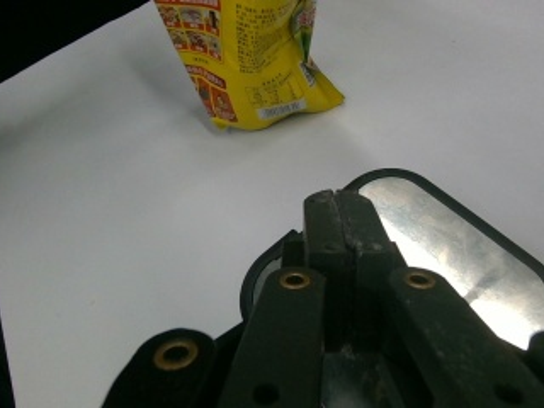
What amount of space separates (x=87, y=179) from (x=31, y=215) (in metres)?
0.05

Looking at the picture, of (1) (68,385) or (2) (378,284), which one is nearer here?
(2) (378,284)

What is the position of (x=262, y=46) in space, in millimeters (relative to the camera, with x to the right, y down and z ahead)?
(-5, -89, 209)

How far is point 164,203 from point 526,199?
227mm

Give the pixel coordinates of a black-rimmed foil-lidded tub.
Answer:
[458,247]

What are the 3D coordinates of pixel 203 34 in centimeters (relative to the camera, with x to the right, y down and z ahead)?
(-4.2, -10.4, 23.1)

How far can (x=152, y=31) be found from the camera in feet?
1.32

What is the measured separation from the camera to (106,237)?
26.5 centimetres

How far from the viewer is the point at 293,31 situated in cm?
21.9

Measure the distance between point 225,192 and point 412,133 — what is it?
13.1cm

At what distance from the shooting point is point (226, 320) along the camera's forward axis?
0.677 ft

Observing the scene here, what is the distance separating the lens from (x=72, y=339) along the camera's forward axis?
0.23 meters

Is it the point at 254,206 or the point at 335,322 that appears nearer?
the point at 335,322

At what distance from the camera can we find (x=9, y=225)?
11.88 inches

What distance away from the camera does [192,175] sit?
27.2 cm

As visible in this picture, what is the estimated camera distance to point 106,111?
34.5 centimetres

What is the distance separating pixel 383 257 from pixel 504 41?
0.27 m

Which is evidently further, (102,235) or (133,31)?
(133,31)
